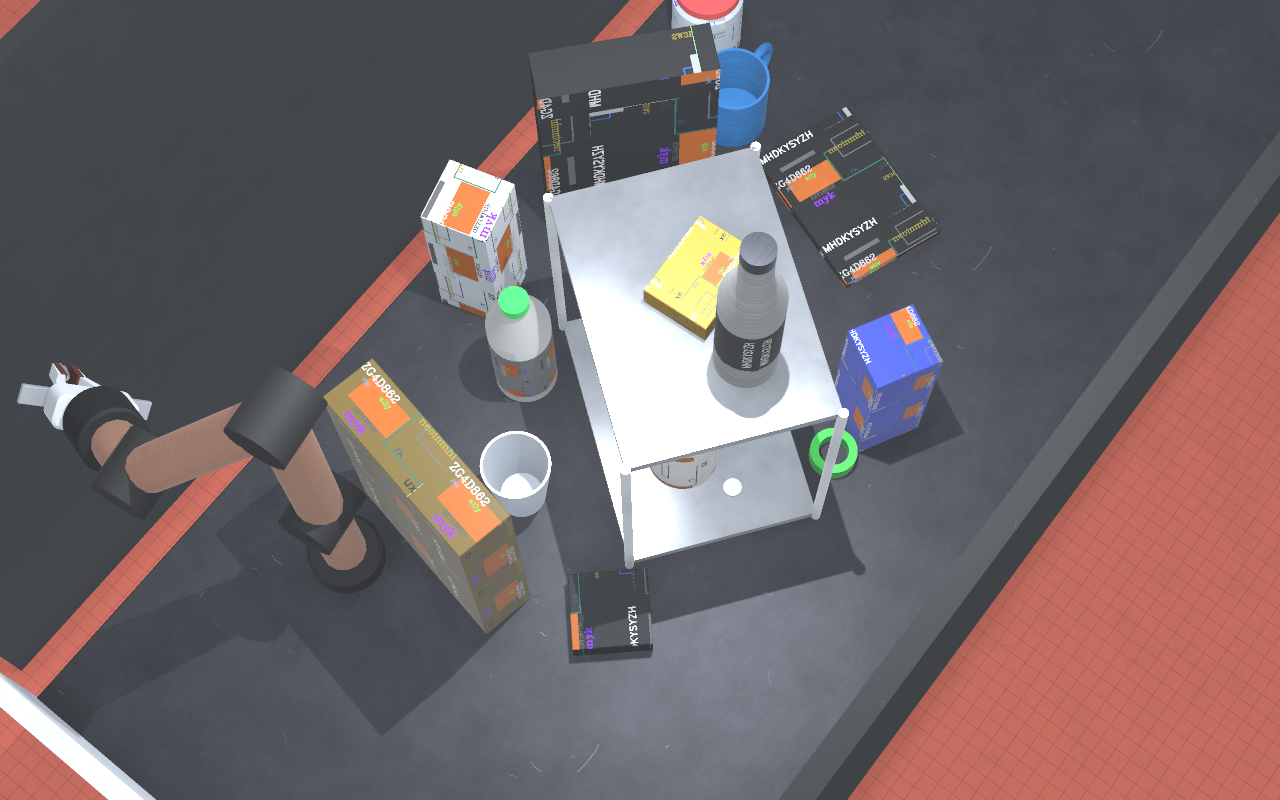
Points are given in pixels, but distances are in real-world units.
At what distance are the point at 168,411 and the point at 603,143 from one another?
38.39 inches

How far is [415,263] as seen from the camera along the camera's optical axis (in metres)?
2.979

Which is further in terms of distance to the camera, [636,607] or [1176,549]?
[1176,549]

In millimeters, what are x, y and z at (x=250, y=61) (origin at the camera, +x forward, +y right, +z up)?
(2243, -463, 402)

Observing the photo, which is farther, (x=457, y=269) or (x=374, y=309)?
(x=374, y=309)

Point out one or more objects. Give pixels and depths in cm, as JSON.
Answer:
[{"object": "box", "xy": [625, 106], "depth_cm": 187.6}]

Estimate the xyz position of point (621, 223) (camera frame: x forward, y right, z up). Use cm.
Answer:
(175.8, -1.7, 16.4)

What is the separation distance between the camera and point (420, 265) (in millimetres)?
2978

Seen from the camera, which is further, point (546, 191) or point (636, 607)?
point (546, 191)

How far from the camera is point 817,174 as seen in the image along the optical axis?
6.927 feet

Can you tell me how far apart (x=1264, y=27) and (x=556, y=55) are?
879mm

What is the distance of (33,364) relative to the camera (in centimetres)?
225.2

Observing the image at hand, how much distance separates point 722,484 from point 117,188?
30.89 inches

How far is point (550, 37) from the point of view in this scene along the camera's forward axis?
116.54 inches

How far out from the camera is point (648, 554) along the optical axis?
1.960 metres

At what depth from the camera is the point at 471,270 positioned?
1952 mm

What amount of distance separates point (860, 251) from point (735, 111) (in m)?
0.206

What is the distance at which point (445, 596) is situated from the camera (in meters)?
1.957
